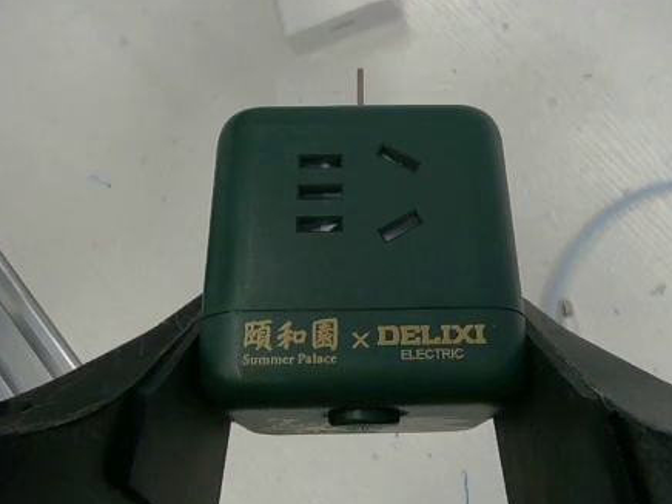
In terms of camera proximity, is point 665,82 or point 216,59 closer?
point 665,82

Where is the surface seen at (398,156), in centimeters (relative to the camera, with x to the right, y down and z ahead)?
(1.1, -1.7, 10.9)

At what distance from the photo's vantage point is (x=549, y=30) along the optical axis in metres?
0.268

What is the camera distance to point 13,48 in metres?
0.364

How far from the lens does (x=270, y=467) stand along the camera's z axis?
0.039 meters

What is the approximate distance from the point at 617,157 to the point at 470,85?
7.5 cm

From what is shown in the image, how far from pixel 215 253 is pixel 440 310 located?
0.130 ft

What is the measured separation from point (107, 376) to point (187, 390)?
0.53 inches

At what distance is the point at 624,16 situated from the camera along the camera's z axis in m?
0.258

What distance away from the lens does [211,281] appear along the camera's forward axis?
0.105 m

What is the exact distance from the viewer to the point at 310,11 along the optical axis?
272mm

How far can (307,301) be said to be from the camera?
0.100 metres

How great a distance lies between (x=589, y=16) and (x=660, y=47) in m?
0.034

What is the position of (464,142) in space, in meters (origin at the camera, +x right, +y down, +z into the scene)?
(0.024, -0.020, 0.110)

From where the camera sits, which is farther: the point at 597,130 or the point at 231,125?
the point at 597,130

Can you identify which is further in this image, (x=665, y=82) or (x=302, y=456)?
(x=665, y=82)

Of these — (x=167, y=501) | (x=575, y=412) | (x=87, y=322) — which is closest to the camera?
(x=167, y=501)

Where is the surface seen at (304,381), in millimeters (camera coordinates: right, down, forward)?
(-4, 19, 89)

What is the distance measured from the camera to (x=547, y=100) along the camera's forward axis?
271mm

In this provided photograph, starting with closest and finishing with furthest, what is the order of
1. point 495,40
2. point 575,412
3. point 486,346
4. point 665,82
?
point 575,412, point 486,346, point 665,82, point 495,40

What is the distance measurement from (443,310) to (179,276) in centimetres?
26.2

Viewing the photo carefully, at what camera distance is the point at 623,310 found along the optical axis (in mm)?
269

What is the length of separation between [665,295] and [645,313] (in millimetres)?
12
